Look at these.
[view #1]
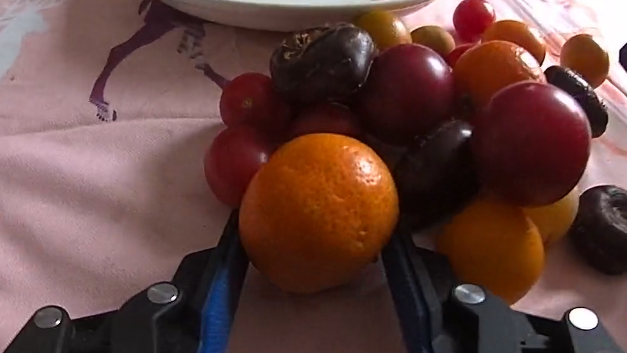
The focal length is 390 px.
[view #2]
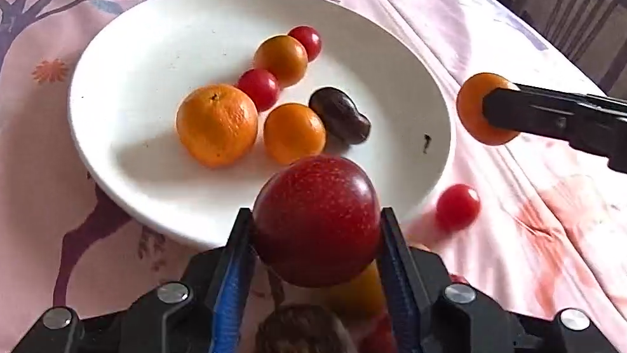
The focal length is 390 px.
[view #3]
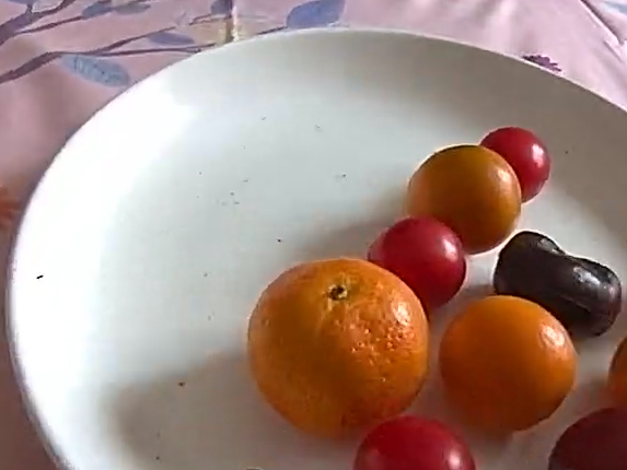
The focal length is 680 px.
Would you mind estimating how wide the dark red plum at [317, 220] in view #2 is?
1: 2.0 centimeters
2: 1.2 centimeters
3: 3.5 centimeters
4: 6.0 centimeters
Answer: 3
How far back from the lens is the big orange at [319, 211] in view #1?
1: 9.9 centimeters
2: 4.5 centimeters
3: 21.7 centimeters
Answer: 1
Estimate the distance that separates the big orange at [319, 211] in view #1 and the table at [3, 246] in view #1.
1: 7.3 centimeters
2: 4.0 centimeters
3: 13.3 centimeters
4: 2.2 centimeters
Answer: 3
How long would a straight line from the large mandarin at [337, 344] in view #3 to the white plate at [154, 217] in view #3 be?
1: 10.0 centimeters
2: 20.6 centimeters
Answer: 1
